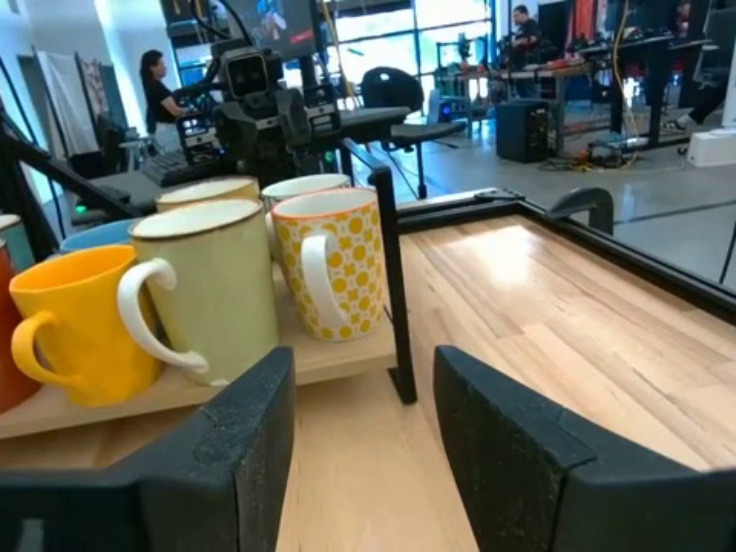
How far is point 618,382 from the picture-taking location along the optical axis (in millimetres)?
386

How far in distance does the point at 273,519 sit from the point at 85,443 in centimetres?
36.7

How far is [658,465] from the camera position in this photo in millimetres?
62

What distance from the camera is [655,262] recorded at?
1.764ft

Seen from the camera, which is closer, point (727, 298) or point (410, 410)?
point (410, 410)

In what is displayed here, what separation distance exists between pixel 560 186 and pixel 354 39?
2499 millimetres

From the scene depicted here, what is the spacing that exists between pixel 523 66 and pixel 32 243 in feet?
17.320

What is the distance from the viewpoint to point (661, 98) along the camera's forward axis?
4687 mm

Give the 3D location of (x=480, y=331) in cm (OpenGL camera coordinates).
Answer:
(10.3, -5.2, -47.5)

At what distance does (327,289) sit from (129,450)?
0.198 metres

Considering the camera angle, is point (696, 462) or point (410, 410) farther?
point (410, 410)

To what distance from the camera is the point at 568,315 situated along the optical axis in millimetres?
490

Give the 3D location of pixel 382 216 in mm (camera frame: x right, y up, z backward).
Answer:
(9, 39, -332)

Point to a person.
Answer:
(158, 88)

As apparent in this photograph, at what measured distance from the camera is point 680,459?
312 mm

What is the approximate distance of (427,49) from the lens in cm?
516.3

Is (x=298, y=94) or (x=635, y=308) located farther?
(x=298, y=94)

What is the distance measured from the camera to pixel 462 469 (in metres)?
0.091
